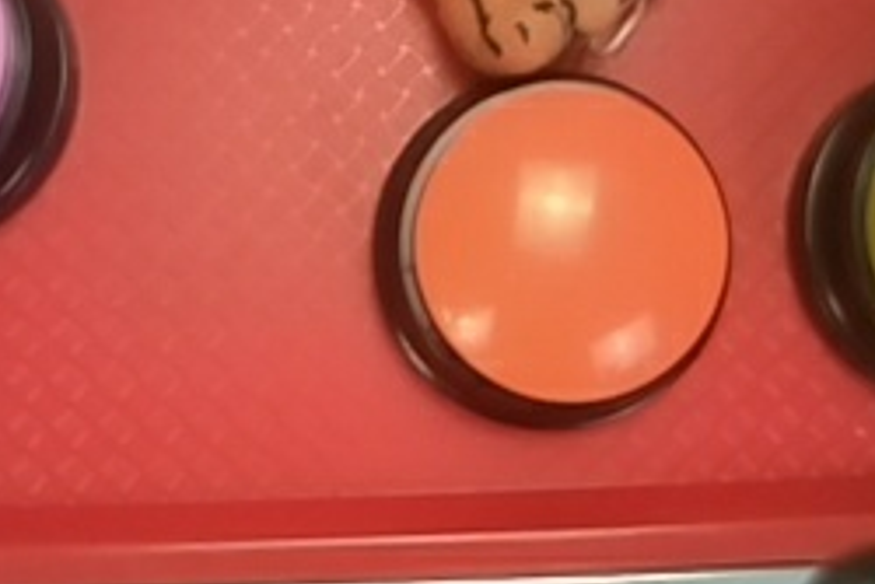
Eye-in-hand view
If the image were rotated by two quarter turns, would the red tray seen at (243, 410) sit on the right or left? right
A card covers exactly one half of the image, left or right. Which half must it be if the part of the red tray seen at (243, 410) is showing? right
